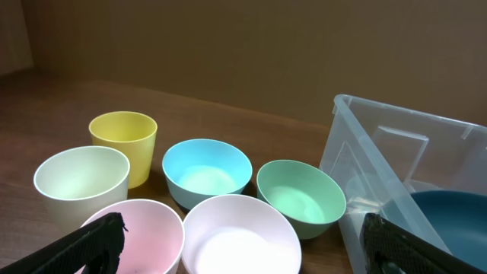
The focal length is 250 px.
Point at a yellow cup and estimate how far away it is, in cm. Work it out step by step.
Location: (122, 129)
Opposite edges: (108, 113), (150, 164)
Span in the image = √((150 − 108)² + (164 − 113)²) = 66 px
Actual span ≈ 8.5 cm
Distance from the camera = focal length × actual span / span in the image = 250 × 8.5 / 66 = 32.2 cm
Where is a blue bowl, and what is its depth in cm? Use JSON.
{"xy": [207, 167], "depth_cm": 38.8}
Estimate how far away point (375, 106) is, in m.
0.413
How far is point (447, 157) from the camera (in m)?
0.442
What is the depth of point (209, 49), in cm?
56.5
